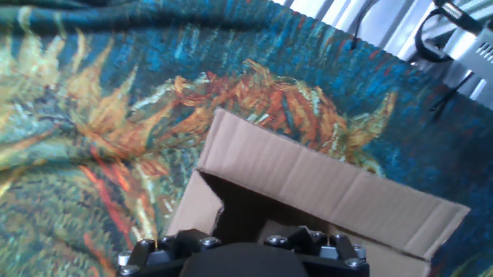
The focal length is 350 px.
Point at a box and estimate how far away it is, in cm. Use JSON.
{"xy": [266, 184], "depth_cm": 26.9}
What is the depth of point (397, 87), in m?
0.406
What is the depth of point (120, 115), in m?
0.412
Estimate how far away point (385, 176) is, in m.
0.413
